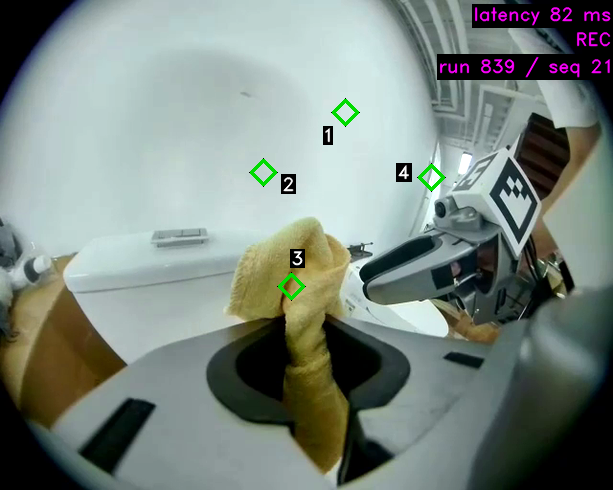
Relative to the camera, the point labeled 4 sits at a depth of 1911 millimeters.
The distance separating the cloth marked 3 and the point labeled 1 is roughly 690 millimeters.
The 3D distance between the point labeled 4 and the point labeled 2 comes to 2918 millimeters.
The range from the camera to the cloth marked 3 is 96 millimeters.
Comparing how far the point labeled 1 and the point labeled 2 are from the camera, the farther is the point labeled 1.
